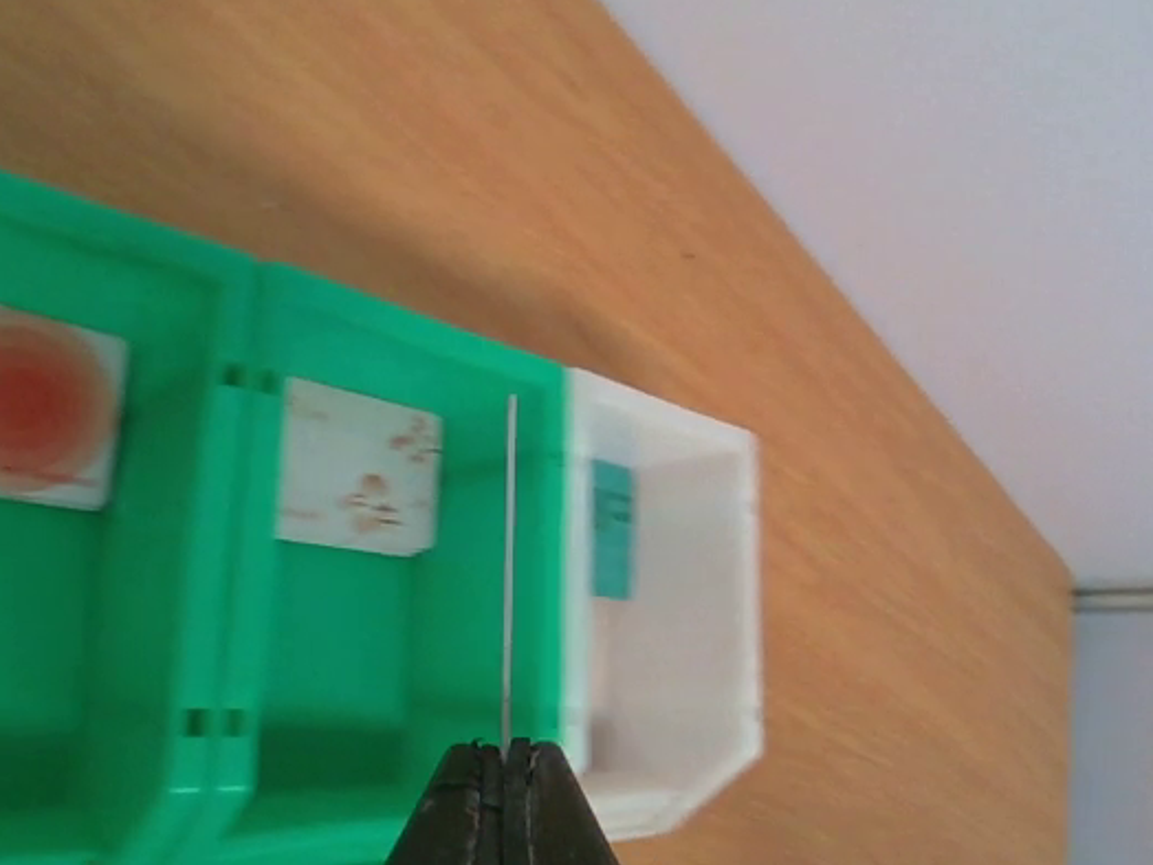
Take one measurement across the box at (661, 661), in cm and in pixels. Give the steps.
Real size ≈ 19.0 cm
Edges: (657, 834), (668, 402)
Apparent size = sqrt((668 - 657)^2 + (834 - 402)^2) = 432 px
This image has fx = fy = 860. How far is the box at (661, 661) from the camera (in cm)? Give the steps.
Depth = focal length * real size / apparent size = 860 * 19.0 / 432 = 37.8 cm
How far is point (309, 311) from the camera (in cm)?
24.5
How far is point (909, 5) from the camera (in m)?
0.444
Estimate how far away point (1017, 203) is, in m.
0.531
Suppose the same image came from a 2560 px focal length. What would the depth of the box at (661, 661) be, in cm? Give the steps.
Depth = focal length * real size / apparent size = 2560 * 19.0 / 432 = 112.6 cm
